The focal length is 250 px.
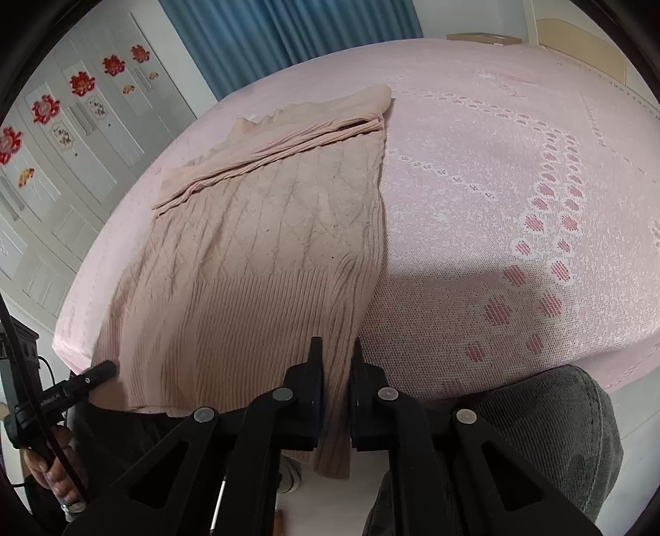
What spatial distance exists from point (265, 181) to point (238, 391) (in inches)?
8.43

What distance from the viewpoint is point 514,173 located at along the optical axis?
165mm

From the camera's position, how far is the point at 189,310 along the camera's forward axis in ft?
0.555

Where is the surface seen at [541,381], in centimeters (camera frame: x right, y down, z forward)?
(10.2, 4.9, 8.8)

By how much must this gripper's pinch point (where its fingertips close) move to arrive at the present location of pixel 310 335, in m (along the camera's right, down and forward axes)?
(-0.013, -0.009, 0.000)

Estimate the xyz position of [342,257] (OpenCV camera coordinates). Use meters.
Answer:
(0.005, -0.015, 0.155)

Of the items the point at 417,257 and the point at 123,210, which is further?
the point at 123,210

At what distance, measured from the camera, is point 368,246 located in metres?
0.159

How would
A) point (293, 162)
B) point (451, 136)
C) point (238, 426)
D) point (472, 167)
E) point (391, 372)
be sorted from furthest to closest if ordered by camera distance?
point (293, 162)
point (451, 136)
point (472, 167)
point (391, 372)
point (238, 426)

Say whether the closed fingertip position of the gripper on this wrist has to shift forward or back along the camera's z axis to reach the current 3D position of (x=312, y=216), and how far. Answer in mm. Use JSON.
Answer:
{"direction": "forward", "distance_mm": 58}

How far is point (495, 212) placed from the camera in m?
0.150

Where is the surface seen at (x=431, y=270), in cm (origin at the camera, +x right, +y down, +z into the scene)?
(5.7, -0.7, 14.3)

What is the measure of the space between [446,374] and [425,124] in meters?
0.273

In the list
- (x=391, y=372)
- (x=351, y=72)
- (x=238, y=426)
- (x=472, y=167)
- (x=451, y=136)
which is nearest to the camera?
(x=238, y=426)

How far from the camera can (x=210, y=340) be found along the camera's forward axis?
0.149 meters

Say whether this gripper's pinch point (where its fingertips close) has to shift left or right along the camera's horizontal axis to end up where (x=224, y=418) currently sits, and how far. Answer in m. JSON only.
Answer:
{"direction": "left", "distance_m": 0.037}

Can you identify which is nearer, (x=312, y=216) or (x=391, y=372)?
(x=391, y=372)

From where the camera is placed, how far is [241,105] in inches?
28.40

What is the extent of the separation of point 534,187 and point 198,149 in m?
0.705

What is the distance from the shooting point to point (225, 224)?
0.736ft

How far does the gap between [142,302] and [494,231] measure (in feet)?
1.020

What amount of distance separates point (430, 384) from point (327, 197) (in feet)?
0.520

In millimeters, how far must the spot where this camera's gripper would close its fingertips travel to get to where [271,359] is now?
35

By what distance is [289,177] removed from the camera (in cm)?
24.0

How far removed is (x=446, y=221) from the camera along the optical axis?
15.9 cm

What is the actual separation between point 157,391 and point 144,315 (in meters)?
0.082

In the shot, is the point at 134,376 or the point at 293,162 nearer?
the point at 134,376
